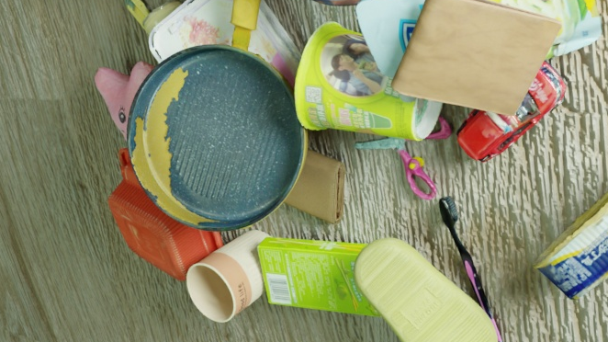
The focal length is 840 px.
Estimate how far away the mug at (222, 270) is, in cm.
109.1
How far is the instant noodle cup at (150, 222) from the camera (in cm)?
113.6
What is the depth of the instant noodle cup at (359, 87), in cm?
83.4
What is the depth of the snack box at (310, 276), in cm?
102.0
